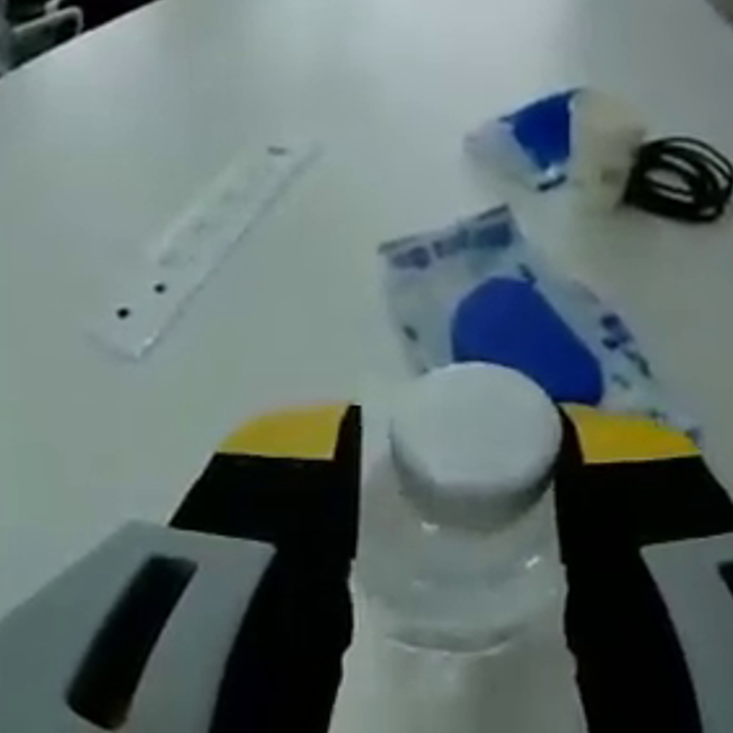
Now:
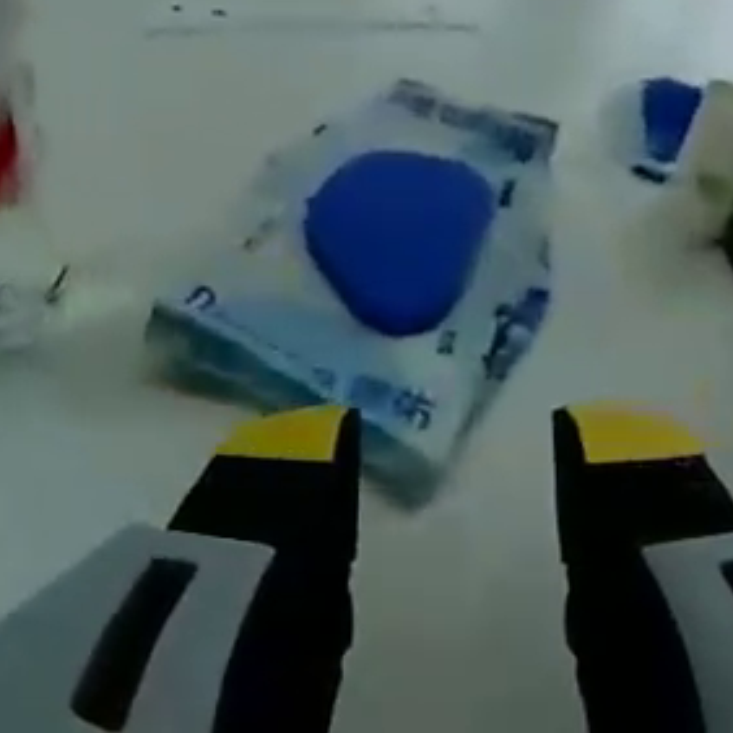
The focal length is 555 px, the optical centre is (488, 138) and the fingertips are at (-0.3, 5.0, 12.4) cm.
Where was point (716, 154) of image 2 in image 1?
[608, 155]
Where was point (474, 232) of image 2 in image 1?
[550, 312]
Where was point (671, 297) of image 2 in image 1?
[647, 259]
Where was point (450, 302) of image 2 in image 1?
[594, 360]
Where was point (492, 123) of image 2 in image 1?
[473, 234]
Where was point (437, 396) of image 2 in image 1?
[653, 407]
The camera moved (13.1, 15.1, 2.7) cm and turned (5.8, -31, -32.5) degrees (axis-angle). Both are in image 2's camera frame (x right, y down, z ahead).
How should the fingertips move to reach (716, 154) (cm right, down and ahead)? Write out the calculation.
In image 1: (608, 155)
Lens distortion: small
With the camera's turn undone = (608, 155) rotated by (-5.8, 31, 32.5) degrees = (931, 411)
Parallax in y = 411 − 154 = 257 px
Pixels from centre = 411 − 138 = 273 px
Depth = (focal length × move down − pixels from centre × move ahead) / parallax = (555 × 15.1 − 273 × 2.7) / 257 = (8380.5 − 737.1) / 257 = 7643.4 / 257 = 29.7 cm
Right of the camera ≈ 13.0 cm
Down from the camera ≈ 0.9 cm
Offset = (right, down, depth) − fingertips = (13.0, 0.9, 29.7) − (-0.3, 5.0, 12.4) = (13.3, -4.1, 17.3) cm
Between the fingers? no
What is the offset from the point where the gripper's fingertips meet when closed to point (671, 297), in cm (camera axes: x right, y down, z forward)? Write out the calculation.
In image 1: (647, 259)
Lens distortion: noticeable, but triangulation still works here
With the camera's turn undone = (647, 259) rotated by (-5.8, 31, 32.5) degrees = (908, 568)
Parallax in y = 568 − 297 = 271 px
Pixels from centre = 568 − 138 = 430 px
Depth = (focal length × move down − pixels from centre × move ahead) / parallax = (555 × 15.1 − 430 × 2.7) / 271 = (8380.5 − 1161) / 271 = 7219.5 / 271 = 26.6 cm
Right of the camera ≈ 9.5 cm
Down from the camera ≈ 8.2 cm
Offset = (right, down, depth) − fingertips = (9.5, 8.2, 26.6) − (-0.3, 5.0, 12.4) = (9.8, 3.2, 14.2) cm
Between the fingers? no
